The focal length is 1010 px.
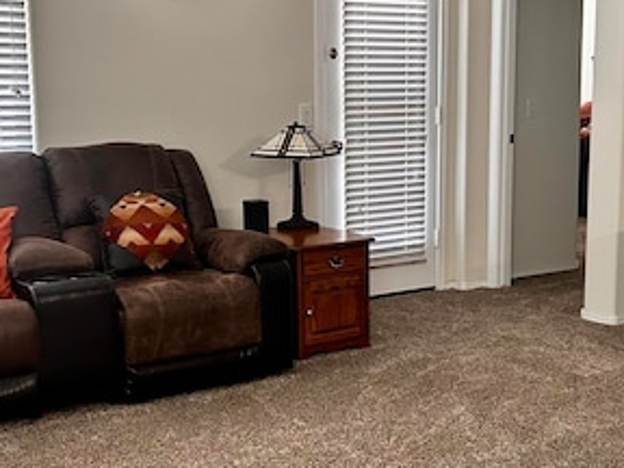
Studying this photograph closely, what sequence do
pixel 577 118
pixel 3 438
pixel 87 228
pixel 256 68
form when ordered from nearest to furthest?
pixel 3 438, pixel 87 228, pixel 256 68, pixel 577 118

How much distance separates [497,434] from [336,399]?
74 cm

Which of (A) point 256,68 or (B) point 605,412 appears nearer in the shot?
(B) point 605,412

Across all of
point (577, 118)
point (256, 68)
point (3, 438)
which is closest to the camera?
point (3, 438)

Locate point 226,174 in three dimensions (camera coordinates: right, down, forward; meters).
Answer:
(-0.45, -0.31, 5.37)

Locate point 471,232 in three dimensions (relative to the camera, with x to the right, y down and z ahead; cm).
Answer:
(99, -1, 623)

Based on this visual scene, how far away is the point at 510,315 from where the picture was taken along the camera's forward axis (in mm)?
5520

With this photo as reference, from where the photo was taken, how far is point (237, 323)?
4.31 metres

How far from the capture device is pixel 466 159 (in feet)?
20.1

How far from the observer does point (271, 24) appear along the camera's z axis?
17.8ft

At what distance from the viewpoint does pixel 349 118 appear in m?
5.75

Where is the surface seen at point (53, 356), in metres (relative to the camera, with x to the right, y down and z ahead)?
(-0.99, 0.47, 3.93)

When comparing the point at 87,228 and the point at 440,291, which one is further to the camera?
the point at 440,291

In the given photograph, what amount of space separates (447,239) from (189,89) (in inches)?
75.9

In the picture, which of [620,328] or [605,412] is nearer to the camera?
[605,412]

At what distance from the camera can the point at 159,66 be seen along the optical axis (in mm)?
5090

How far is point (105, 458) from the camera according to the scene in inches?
140

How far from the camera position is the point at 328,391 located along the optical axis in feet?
14.0

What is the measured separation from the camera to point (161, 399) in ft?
13.8

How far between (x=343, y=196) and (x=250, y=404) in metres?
1.93

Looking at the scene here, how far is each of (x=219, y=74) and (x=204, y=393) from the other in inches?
70.5

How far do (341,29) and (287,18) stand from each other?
351 millimetres

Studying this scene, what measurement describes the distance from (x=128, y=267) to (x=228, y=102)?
49.9 inches
